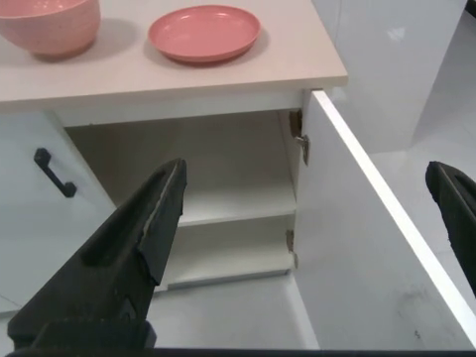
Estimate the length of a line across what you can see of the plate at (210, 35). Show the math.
True size ~ 16.9 cm
Endpoints: (148, 35), (259, 35)
Size in pixels = 259 - 148 = 111 px
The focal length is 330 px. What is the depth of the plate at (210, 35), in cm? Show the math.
Distance = focal length * true size / size in pixels = 330 * 16.9 / 111 = 50.2 cm
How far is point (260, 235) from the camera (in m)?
1.02
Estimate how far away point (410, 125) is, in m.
1.52
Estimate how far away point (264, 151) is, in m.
0.87
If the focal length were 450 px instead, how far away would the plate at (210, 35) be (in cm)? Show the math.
Distance = focal length * true size / size in pixels = 450 * 16.9 / 111 = 68.5 cm
